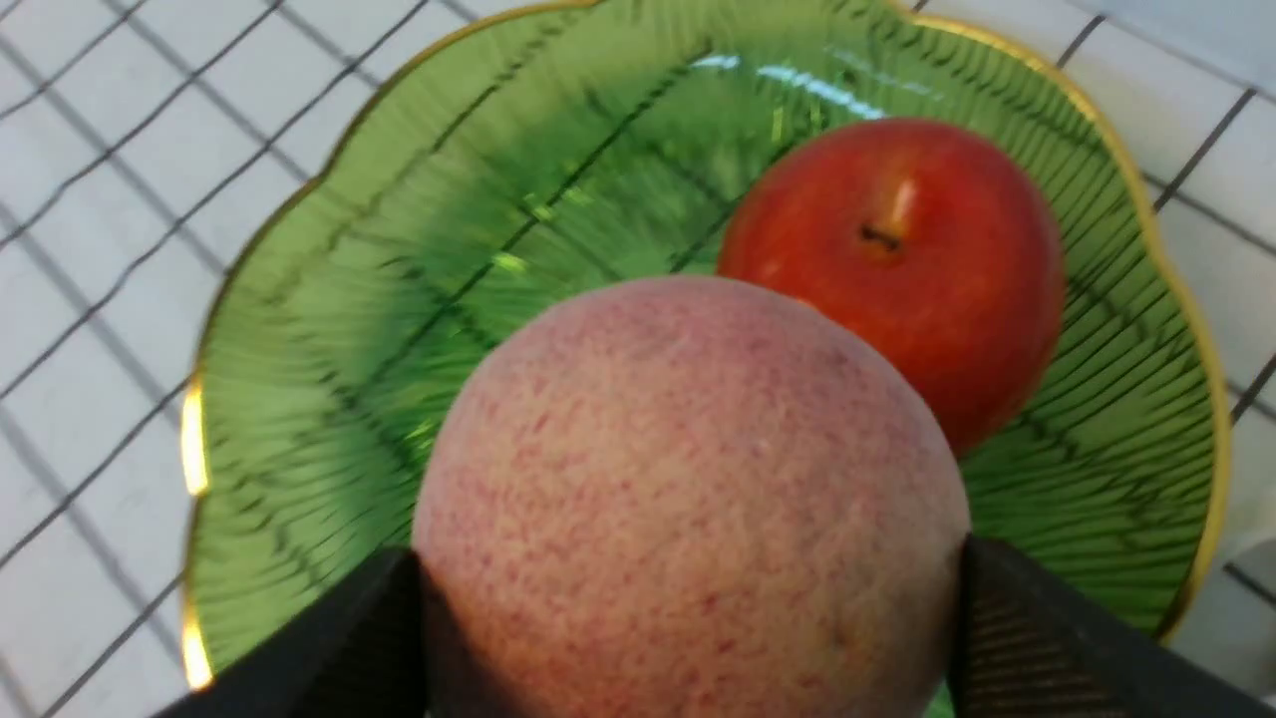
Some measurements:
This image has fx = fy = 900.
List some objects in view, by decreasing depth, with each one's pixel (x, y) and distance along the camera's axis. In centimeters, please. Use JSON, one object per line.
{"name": "green glass bowl", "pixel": [526, 162], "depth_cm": 28.8}
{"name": "red apple", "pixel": [923, 239], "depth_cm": 18.7}

